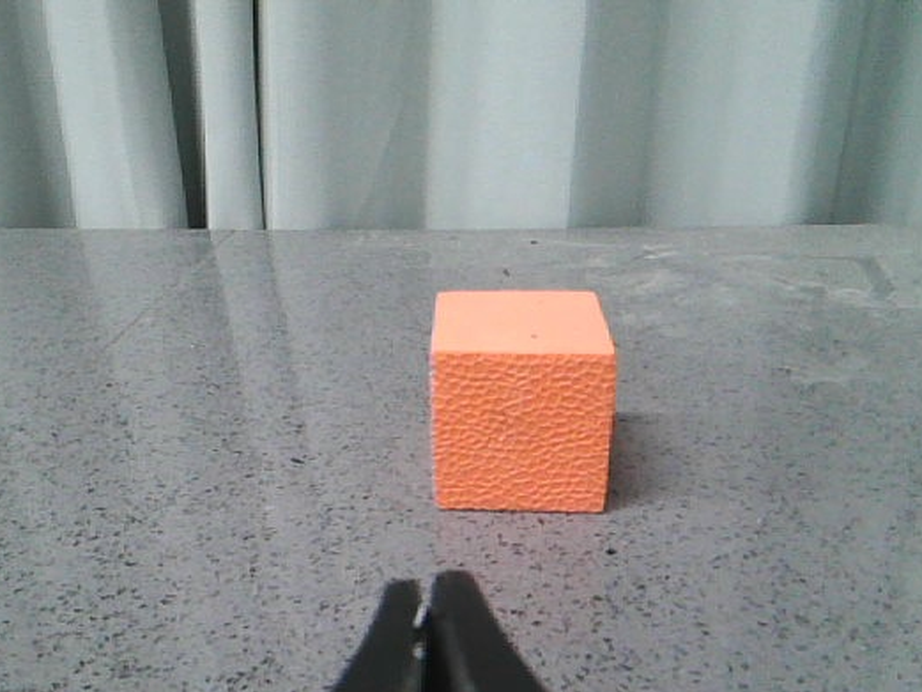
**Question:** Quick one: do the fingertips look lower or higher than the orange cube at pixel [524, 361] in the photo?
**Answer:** Lower.

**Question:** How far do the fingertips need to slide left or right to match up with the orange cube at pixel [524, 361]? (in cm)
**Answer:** Right 2.7 cm.

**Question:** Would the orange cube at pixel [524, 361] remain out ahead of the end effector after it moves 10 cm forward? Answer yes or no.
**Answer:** Yes.

